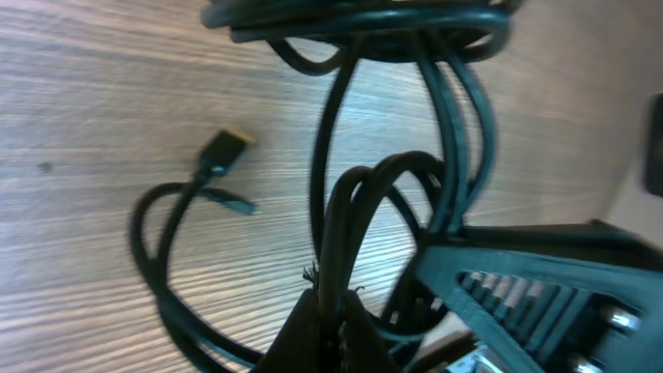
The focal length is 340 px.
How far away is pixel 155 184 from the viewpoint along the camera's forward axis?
18.2 cm

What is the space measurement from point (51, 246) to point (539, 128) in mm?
463

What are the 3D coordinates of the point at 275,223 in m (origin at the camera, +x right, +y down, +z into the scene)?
(-0.040, 0.025, 0.236)

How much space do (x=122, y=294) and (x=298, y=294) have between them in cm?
12.9

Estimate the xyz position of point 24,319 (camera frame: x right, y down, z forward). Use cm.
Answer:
(-15.8, 6.8, 17.1)

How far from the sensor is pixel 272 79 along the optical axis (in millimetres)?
195

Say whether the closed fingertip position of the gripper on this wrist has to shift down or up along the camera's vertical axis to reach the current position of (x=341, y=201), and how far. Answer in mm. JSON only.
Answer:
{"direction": "up", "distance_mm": 30}

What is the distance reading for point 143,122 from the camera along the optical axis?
0.547ft

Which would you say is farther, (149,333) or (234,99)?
(149,333)

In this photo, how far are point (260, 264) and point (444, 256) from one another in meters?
0.153

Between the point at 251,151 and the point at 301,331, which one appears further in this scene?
the point at 251,151

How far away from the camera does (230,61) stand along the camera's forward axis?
0.179 m

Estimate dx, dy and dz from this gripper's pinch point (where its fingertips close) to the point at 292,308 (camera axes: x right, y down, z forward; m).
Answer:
(-0.032, 0.067, 0.184)

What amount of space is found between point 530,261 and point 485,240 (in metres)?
0.016

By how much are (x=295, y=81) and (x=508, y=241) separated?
0.146 meters

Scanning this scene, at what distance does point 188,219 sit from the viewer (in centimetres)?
19.9

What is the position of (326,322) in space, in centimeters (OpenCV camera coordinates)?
(-0.1, 3.0, 7.5)

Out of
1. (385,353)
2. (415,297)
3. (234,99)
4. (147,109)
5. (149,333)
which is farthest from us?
(149,333)

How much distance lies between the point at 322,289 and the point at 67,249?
0.160 metres

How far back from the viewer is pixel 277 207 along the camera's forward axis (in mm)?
232

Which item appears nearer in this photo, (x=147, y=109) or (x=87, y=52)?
(x=87, y=52)

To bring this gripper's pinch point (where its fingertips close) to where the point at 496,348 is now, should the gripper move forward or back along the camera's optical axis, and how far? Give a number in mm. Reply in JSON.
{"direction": "forward", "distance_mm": 27}

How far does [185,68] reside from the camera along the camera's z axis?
16.8 centimetres

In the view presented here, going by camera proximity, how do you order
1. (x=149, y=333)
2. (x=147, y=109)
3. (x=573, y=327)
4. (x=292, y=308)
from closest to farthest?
(x=573, y=327) → (x=147, y=109) → (x=149, y=333) → (x=292, y=308)

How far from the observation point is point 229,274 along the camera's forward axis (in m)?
0.231

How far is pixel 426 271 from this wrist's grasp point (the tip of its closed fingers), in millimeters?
51

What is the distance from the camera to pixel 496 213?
42.1cm
